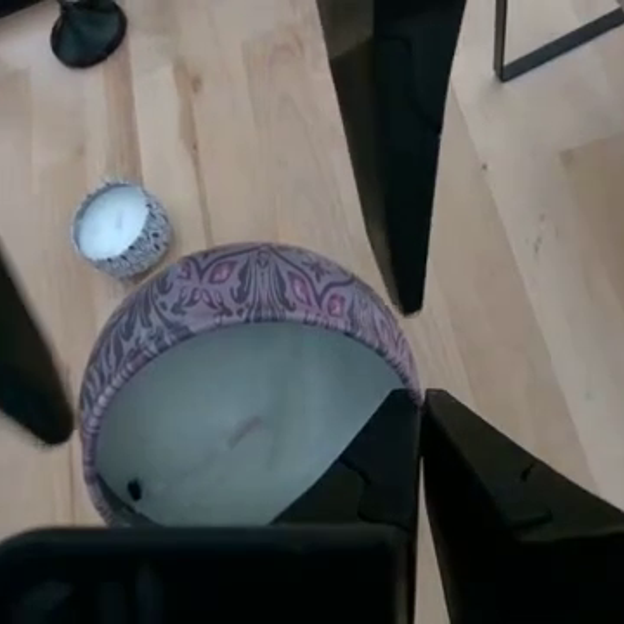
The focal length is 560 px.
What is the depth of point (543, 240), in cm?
33.6
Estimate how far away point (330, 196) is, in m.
0.379
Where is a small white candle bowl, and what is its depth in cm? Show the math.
Location: (120, 222)
Edges: (95, 264), (149, 194)
Apparent span = √((149 - 95)² + (264 - 194)²) = 88 px
Real span ≈ 5.8 cm
Depth = focal length · real span / apparent span = 560 · 5.8 / 88 = 36.9 cm
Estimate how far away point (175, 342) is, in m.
0.090
